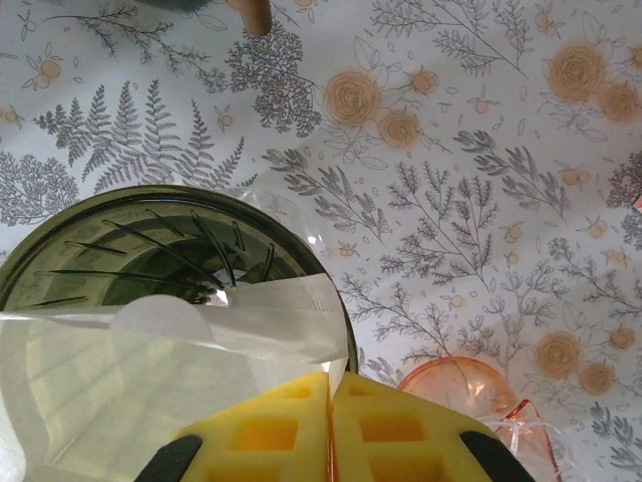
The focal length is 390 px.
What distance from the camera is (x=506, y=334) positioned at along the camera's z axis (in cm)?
31.0

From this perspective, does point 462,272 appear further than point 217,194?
Yes

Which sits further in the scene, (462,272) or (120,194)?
(462,272)

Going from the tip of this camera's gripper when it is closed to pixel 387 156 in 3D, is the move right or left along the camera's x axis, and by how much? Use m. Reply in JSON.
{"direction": "right", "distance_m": 0.046}

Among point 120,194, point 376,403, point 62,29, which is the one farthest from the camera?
point 62,29

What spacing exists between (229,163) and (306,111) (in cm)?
6.7

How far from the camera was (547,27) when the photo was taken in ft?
0.949

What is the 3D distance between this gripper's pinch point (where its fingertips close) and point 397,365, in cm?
22.9

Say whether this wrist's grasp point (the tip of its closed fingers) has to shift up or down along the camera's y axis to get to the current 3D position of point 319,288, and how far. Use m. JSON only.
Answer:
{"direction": "up", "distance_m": 0.022}

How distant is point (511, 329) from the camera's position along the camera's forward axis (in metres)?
0.310

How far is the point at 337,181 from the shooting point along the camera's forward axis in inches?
11.43

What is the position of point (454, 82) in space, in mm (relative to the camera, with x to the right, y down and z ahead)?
(97, -117, 289)

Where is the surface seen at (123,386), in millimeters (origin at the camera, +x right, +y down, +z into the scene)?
(-64, 46, 124)

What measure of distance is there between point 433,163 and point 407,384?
0.553ft

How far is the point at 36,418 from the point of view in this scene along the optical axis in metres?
0.114

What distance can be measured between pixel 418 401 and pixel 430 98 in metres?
0.261

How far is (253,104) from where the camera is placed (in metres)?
0.281

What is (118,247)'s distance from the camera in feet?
0.417

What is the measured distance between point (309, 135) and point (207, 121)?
74mm

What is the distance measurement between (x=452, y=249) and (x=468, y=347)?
3.16 inches

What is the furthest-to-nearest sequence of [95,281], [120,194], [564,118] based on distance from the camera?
[564,118], [95,281], [120,194]

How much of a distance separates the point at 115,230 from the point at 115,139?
195 millimetres

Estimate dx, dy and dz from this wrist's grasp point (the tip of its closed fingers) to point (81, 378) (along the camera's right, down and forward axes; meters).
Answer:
(-0.076, 0.007, 0.027)

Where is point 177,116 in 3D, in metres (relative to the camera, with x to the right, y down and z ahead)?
(-0.105, -0.088, 0.279)

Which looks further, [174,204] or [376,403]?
[174,204]

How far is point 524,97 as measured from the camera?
293mm

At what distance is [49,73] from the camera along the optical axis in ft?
0.887
